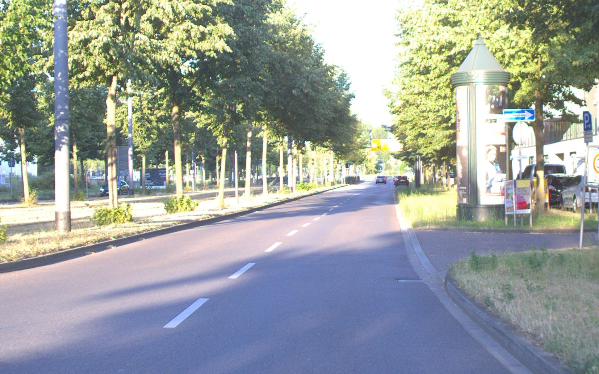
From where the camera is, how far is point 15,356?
10.2 meters

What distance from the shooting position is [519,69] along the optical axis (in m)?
38.7

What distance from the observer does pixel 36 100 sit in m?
61.1

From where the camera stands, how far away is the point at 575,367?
8458 mm

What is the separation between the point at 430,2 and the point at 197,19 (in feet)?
39.6

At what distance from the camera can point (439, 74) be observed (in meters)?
42.1

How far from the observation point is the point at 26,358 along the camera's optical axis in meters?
10.1

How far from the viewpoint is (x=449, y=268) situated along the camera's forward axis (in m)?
19.7

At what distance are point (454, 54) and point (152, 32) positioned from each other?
1413 centimetres

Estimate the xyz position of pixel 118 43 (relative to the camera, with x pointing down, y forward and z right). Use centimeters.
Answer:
(-350, 3052, -444)

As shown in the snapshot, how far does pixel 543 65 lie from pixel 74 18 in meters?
17.5

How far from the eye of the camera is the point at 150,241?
2704 centimetres

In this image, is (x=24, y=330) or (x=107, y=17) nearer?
(x=24, y=330)

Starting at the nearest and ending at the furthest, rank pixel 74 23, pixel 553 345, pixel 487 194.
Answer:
pixel 553 345 → pixel 74 23 → pixel 487 194

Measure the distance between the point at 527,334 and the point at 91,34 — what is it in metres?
21.7

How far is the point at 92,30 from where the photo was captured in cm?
3094

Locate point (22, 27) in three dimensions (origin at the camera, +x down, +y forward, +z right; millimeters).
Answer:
(-2736, 21391, -4778)

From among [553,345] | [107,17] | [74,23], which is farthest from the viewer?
[107,17]

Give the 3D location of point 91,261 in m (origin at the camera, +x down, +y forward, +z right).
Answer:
(1.25, 20.95, -3.52)

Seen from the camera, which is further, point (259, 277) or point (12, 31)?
point (12, 31)

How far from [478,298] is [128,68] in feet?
62.0

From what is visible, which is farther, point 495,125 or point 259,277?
point 495,125

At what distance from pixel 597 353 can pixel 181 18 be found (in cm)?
2331
